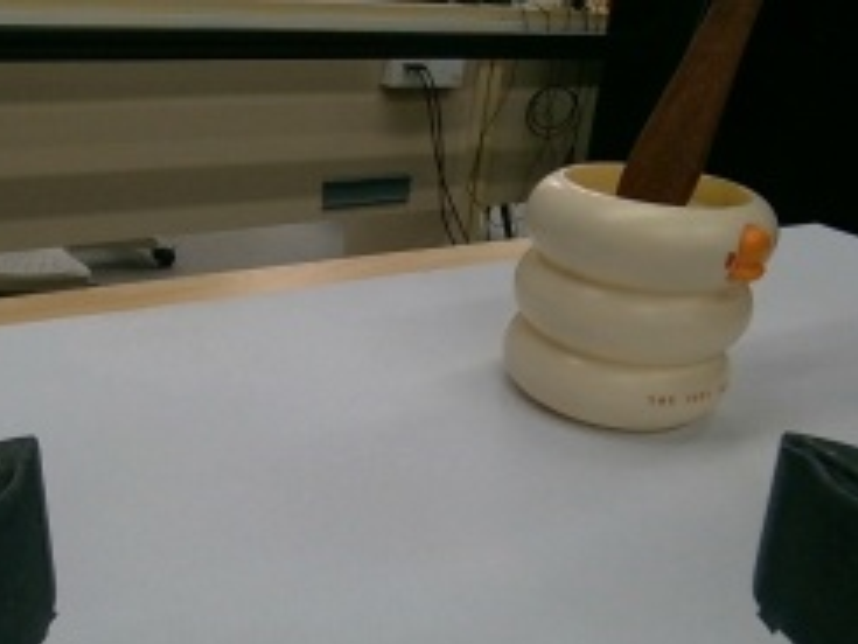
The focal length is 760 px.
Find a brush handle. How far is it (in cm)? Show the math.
Pixel: (670, 148)
Edges: (668, 88), (721, 114)
Span in the image = sqrt((721 - 668)^2 + (114 - 88)^2) = 59 px
True span: about 2.4 cm
Depth = focal length * true span / span in the image = 760 * 2.4 / 59 = 30.9 cm
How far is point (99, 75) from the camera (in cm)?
129.4
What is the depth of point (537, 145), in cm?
173.8
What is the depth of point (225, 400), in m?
0.350
